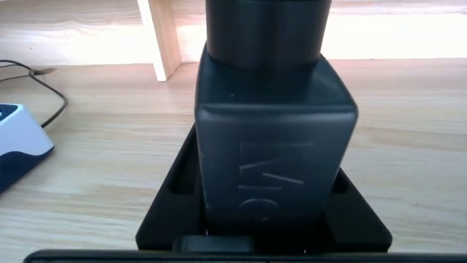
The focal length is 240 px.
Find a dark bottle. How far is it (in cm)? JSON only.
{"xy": [276, 113], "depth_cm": 5.2}
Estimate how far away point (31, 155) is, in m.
0.28
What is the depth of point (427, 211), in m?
0.20
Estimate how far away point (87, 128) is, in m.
0.35
